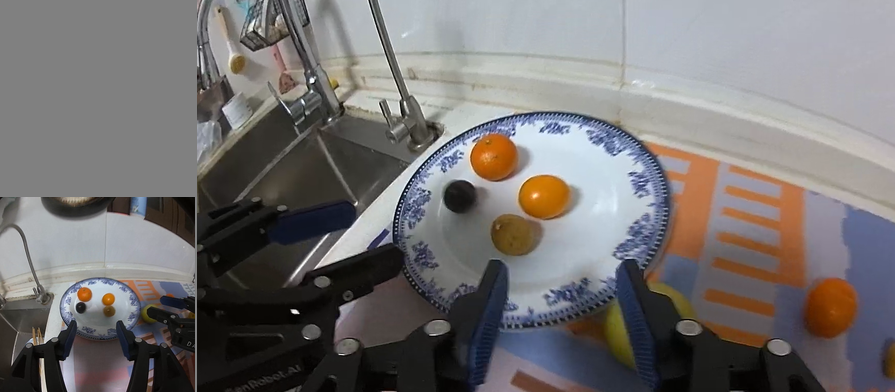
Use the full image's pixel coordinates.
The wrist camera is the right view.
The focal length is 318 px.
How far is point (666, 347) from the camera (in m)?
0.066
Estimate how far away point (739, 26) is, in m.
0.208
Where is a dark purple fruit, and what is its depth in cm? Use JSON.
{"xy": [459, 195], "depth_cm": 23.8}
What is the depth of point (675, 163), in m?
0.267
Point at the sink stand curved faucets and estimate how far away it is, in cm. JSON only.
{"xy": [383, 33], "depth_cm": 25.8}
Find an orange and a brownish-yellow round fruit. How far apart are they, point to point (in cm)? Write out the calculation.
Orange: at (543, 197), depth ≈ 22.0 cm
Brownish-yellow round fruit: at (514, 234), depth ≈ 20.5 cm
Gap in the image plane ≈ 3.0 cm
Depth gap = 22.0 - 20.5 = 1.5 cm
Straight-line distance = √(gap in the image plane² + depth gap²) = √(3.0² + 1.5²) = 3.4 cm
